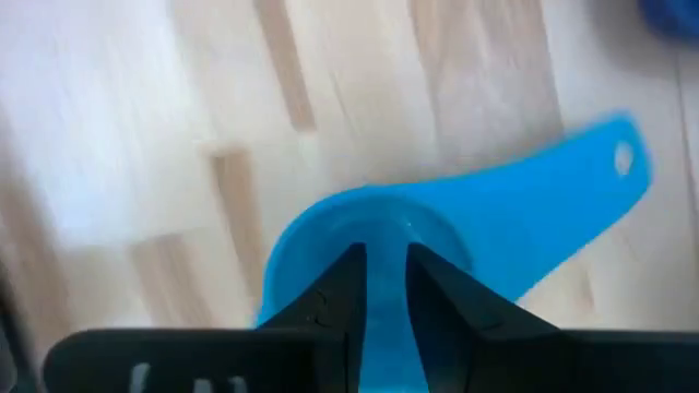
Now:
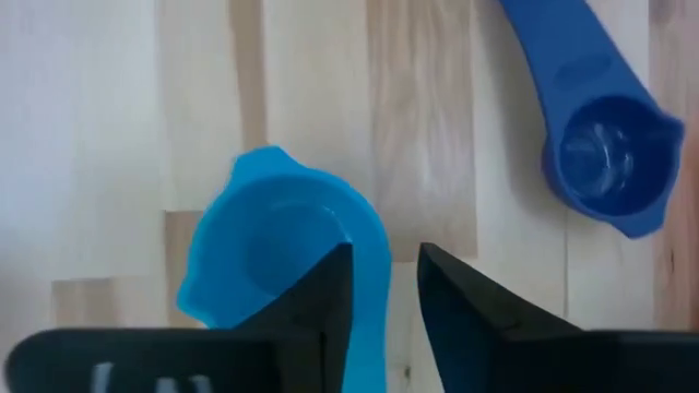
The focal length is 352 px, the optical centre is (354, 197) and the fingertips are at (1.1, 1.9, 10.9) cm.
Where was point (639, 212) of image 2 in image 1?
out of view
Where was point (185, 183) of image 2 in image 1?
[225, 126]
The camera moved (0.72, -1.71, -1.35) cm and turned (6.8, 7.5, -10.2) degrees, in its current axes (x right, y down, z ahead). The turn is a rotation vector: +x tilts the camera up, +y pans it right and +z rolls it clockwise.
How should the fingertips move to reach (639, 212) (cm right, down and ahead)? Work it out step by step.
In image 1: out of view, so can't triangulate
Estimated depth ≈ 13.9 cm
Right of the camera = (x - centre x) * depth / focal length = (639 - 354) * 13.9 / 352 = 11.3 cm
Down from the camera = (y - centre y) * depth / focal length = (212 - 197) * 13.9 / 352 = 0.6 cm
From the fingertips = (right, down, depth) - fingertips = (11.3, 0.6, 13.9) - (1.1, 1.9, 10.9) = (10.2, -1.3, 3.0) cm
Is that point where the fingertips would close? no
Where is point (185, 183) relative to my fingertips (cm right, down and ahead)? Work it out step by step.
In image 1: (225, 126)
Lens distortion: small
Corrected for the turn = (225, 126) rotated by (-6.8, -7.5, 10.2) degrees = (185, 139)
Disparity in y = 139 - 183 = -44 px
Pixels from centre = 139 - 197 = -58 px
Depth = (focal length * move down - pixels from centre * move ahead) / disparity = (352 * (-1.71) - (-58) * (-1.35)) / (-44) = (-601.92 - 78.3) / (-44) = -680.22 / (-44) = 15.5 cm
Right of the camera = (x - centre x) * depth / focal length = (185 - 354) * 15.5 / 352 = -7.4 cm
Down from the camera = (y - centre y) * depth / focal length = (183 - 197) * 15.5 / 352 = -0.6 cm
From the fingertips = (right, down, depth) - fingertips = (-7.4, -0.6, 15.5) - (1.1, 1.9, 10.9) = (-8.5, -2.5, 4.6) cm
Is that point where the fingertips would close? no
